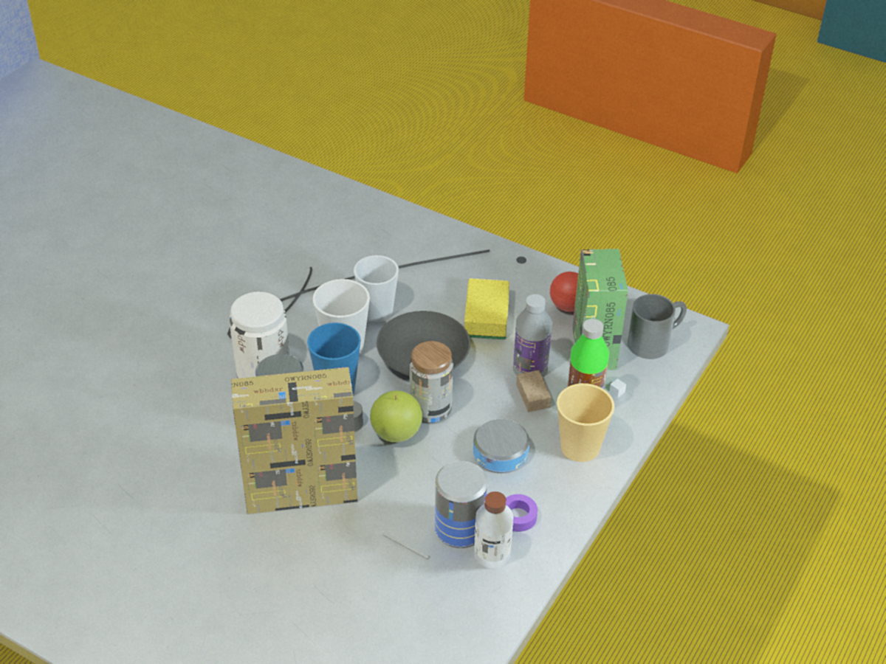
Input: what depth is the cube seen at (x=617, y=388) at
a: 1.7 ft
b: 0.9 ft
c: 3.5 ft
d: 7.2 ft
Output: d
Input: So how far is the surface at (x=393, y=343) from the bottle seen at (x=493, y=531)?
a: 1.6 ft
b: 2.5 ft
Output: a
Input: Is the bottle seen at (x=493, y=531) less than 10 ft away from where the picture was taken?
a: No
b: Yes
Output: b
Input: is the ball seen at (x=564, y=291) more distant from the lens than the box seen at (x=296, y=440)
a: No
b: Yes
Output: b
Input: Find the distance between the surface at (x=617, y=391) and the ball seen at (x=564, y=291).
a: 0.4 ft
b: 1.1 ft
c: 0.7 ft
Output: c
